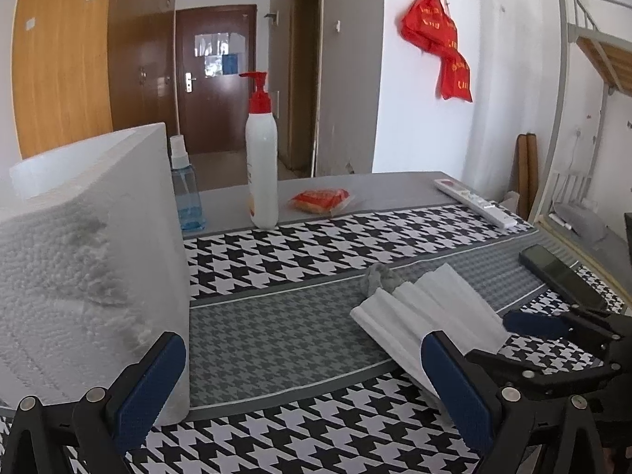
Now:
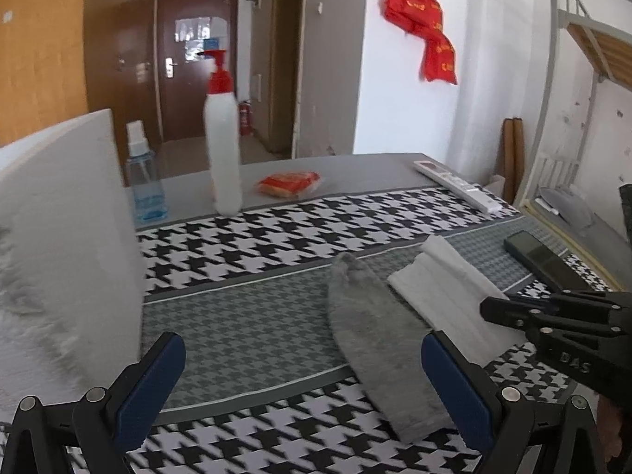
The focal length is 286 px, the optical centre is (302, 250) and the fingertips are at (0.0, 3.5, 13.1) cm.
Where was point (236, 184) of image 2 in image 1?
[274, 199]
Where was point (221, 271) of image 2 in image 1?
[264, 279]
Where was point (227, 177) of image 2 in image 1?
[265, 192]
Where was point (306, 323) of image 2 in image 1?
[346, 326]
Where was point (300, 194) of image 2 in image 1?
[332, 210]
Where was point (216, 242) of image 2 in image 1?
[255, 252]
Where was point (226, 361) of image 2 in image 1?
[274, 359]
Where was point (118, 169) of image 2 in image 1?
[171, 179]
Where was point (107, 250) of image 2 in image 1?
[168, 253]
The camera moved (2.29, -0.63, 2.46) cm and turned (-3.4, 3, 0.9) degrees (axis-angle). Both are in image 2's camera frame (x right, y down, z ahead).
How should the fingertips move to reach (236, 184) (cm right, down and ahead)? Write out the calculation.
In image 1: (274, 199)
Lens distortion: too large to triangulate
Estimated depth ≈ 32.6 cm
Right of the camera ≈ -7.8 cm
Down from the camera ≈ -7.8 cm
Offset = (right, down, depth) - fingertips = (-7.8, -7.8, 32.6) - (0.0, 3.5, 13.1) = (-7.8, -11.3, 19.5) cm
Would the fingertips close on that exact spot? no
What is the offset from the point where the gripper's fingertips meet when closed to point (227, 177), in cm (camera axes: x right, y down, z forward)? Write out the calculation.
In image 1: (265, 192)
Lens distortion: too large to triangulate
Estimated depth ≈ 31.4 cm
Right of the camera ≈ -8.7 cm
Down from the camera ≈ -8.4 cm
Offset = (right, down, depth) - fingertips = (-8.7, -8.4, 31.4) - (0.0, 3.5, 13.1) = (-8.7, -11.9, 18.3) cm
Would the fingertips close on that exact spot? no
